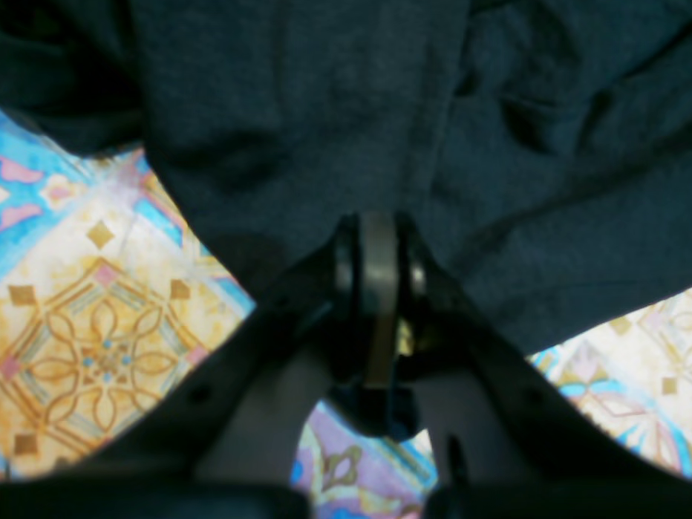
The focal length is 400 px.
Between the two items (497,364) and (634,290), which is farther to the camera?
(634,290)

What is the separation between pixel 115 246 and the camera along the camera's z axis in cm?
15.2

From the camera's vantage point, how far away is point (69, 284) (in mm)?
151

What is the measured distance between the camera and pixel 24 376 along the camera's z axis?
0.491ft

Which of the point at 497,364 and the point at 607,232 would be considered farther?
the point at 607,232

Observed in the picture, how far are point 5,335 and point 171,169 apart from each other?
83mm

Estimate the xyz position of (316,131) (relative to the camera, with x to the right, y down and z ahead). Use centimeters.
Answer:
(-1.0, -4.8, 15.2)

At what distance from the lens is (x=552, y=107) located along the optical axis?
6.03 inches

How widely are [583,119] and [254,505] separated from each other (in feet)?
0.579

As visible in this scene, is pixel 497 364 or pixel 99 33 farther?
pixel 99 33

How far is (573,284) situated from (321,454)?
0.381 ft

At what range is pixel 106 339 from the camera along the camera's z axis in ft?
0.494

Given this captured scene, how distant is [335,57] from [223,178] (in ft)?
0.199

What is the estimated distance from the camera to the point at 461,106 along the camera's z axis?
15.4 cm

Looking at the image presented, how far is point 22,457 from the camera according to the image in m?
0.149

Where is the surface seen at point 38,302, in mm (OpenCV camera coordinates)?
(-109, 15, 151)

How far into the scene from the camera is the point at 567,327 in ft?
0.495

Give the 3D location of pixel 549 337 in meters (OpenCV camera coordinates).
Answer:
(0.079, 0.030, 0.151)

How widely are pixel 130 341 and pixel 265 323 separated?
0.316 feet

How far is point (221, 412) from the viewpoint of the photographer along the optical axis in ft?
0.197

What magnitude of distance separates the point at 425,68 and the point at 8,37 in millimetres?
138
